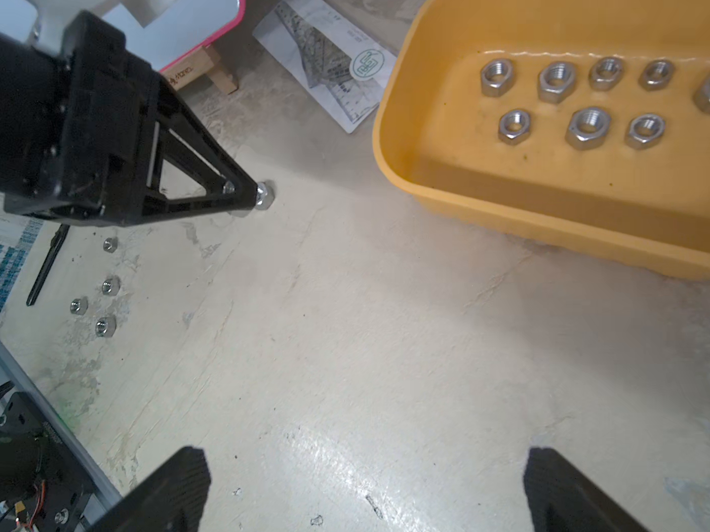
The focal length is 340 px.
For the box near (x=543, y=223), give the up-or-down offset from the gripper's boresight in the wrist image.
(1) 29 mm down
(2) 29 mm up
(2) 29 mm up
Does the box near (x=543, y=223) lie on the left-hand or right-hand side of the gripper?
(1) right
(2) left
(1) right
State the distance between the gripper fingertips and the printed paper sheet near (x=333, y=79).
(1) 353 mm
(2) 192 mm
(1) 353 mm
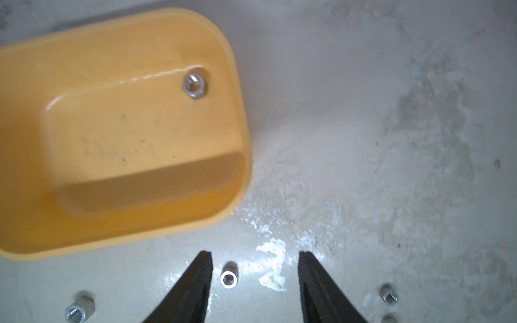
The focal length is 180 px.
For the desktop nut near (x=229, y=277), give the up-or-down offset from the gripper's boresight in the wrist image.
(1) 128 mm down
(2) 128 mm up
(1) 128 mm down
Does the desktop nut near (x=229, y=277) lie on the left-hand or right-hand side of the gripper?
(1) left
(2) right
(1) left
